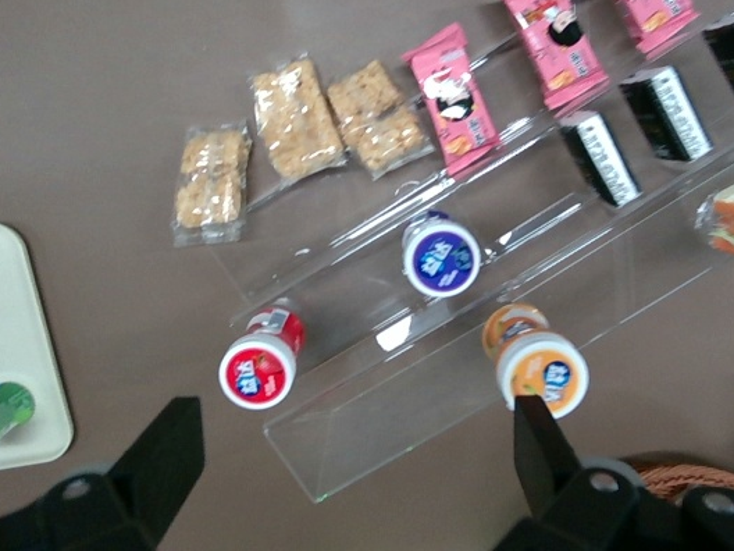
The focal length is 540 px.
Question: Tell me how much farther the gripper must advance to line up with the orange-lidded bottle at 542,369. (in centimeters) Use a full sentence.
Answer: Ignoring sideways offset, the orange-lidded bottle at 542,369 is ahead of the fingertips along the tool axis by 17.6 cm.

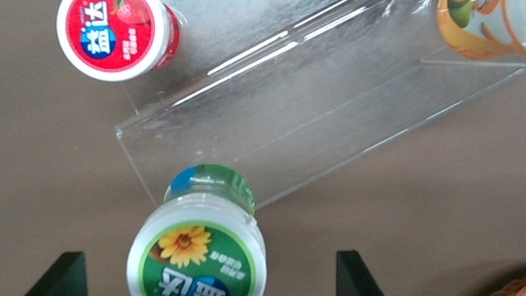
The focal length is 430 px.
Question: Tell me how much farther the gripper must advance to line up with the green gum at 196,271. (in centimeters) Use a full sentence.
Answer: Ignoring sideways offset, the green gum at 196,271 is ahead of the fingertips along the tool axis by 0.7 cm.

